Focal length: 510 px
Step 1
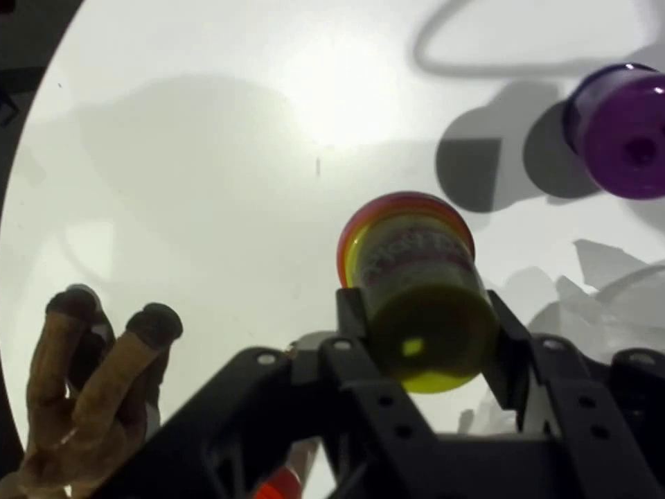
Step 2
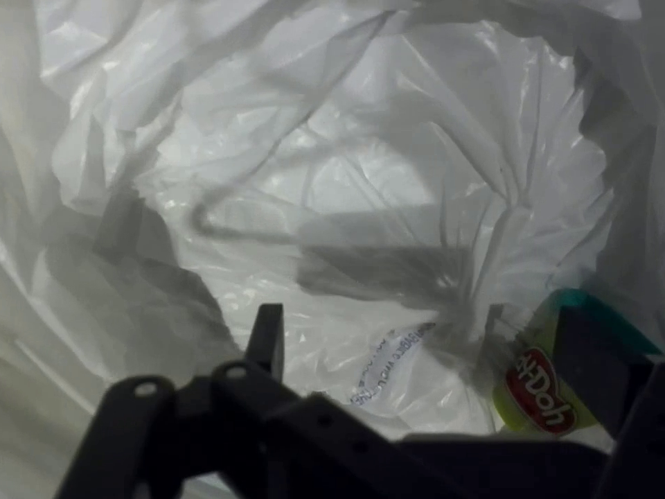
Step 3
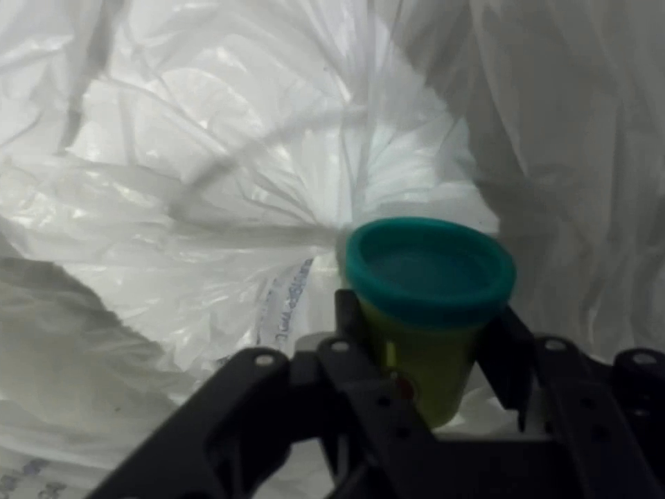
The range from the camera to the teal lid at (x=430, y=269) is 15.6 centimeters.
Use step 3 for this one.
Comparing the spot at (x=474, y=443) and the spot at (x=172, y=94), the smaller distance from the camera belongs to the spot at (x=474, y=443).
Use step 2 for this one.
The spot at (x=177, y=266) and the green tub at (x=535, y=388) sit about 15.2 centimeters from each other.
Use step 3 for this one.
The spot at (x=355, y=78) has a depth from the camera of 17.2 centimeters.
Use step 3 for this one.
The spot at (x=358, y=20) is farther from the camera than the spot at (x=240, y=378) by 5.5 centimeters.
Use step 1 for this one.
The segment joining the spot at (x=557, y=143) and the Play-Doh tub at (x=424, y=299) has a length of 14.9 centimeters.
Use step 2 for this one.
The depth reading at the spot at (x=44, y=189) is 18.8 centimeters.
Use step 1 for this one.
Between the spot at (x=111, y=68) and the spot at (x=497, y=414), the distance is 31.0 centimeters.
